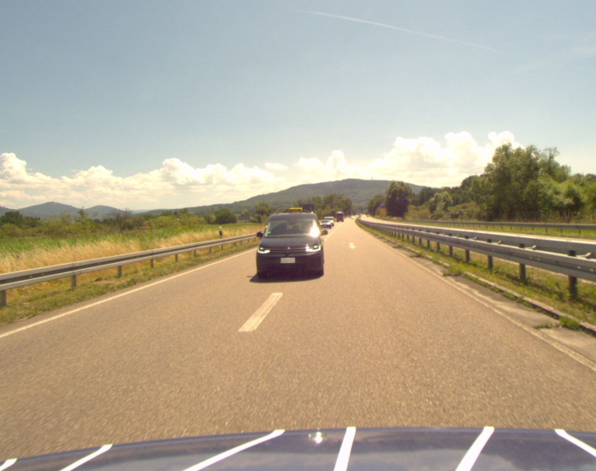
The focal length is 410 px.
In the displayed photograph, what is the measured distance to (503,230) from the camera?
106ft

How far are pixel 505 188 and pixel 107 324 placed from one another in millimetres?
57941

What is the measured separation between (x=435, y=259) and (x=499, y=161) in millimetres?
46251

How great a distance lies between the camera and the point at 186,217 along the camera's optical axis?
8134 cm

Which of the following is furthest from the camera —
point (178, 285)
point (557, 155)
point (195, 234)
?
point (557, 155)

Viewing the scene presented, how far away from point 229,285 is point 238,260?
22.4 ft

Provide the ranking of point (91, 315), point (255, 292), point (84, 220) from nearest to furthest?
1. point (91, 315)
2. point (255, 292)
3. point (84, 220)

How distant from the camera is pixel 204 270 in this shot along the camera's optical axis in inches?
588

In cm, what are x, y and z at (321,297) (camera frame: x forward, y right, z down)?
(868, 56, 131)

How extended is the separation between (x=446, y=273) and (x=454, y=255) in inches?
174

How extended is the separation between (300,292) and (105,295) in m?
4.64

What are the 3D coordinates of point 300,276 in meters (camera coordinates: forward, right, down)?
(12.05, 0.16, 1.18)

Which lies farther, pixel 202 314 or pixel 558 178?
pixel 558 178

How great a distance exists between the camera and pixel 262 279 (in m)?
11.2

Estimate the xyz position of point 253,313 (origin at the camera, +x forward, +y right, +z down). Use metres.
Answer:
(7.62, -0.73, 1.40)

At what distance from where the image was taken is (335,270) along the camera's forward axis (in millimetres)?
13076

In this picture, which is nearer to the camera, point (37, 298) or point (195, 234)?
point (37, 298)

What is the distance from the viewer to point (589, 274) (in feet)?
17.7

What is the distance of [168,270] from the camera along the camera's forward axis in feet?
47.6

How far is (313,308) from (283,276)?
439 centimetres

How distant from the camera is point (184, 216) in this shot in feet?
268

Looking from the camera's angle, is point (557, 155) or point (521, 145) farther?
point (521, 145)

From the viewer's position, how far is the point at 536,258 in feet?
27.0
